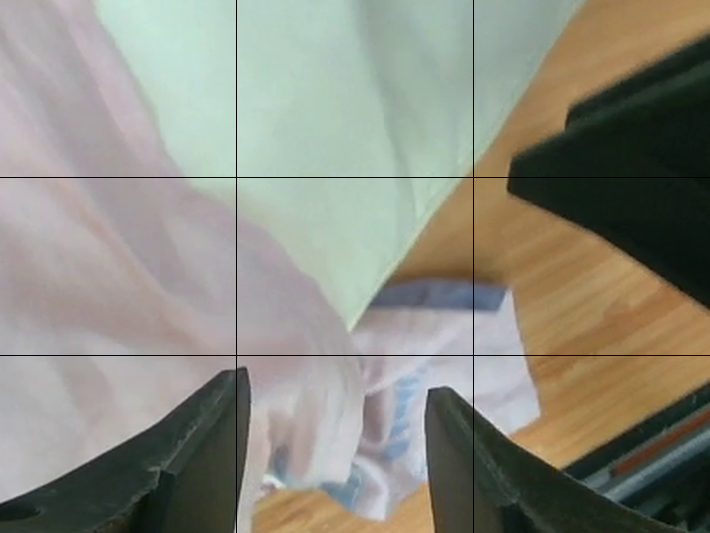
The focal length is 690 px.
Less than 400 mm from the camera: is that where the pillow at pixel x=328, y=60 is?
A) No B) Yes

B

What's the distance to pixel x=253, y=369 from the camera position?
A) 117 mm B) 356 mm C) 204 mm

C

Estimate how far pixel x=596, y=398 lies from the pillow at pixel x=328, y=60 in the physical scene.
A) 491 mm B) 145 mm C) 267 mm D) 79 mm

C

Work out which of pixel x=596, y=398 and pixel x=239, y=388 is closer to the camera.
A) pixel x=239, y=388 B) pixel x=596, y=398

A

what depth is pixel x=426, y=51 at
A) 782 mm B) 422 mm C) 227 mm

C

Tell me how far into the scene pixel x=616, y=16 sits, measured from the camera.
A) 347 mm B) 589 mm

A

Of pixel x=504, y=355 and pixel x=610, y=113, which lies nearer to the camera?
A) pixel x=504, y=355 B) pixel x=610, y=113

B

